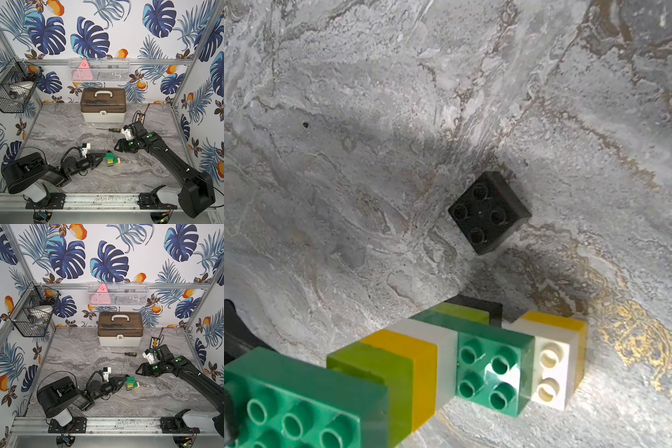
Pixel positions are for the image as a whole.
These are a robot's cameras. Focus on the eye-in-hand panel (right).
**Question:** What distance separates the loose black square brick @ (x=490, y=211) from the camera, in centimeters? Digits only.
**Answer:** 21.6

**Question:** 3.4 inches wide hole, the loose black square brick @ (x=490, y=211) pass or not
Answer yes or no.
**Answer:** Yes.

